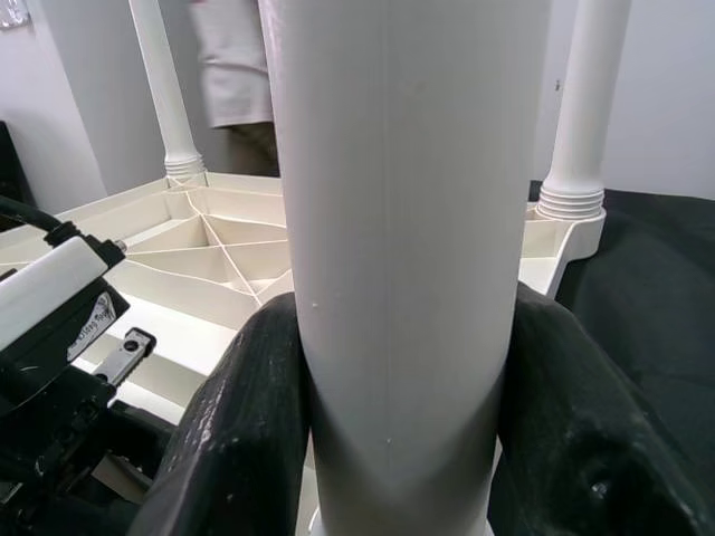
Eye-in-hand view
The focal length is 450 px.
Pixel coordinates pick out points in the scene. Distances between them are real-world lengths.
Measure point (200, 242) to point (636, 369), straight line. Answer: Approximately 37.0 centimeters.
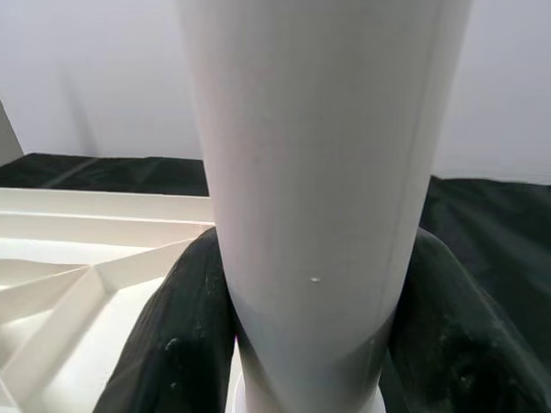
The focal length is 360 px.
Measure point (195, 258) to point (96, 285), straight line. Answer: Approximately 28.0 centimeters.
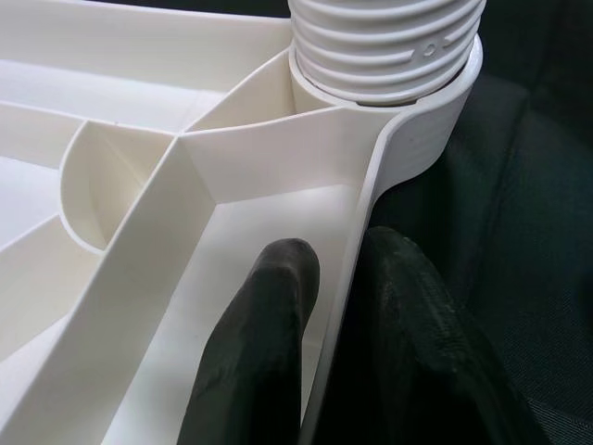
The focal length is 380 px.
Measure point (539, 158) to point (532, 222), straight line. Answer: Approximately 2.8 centimeters.
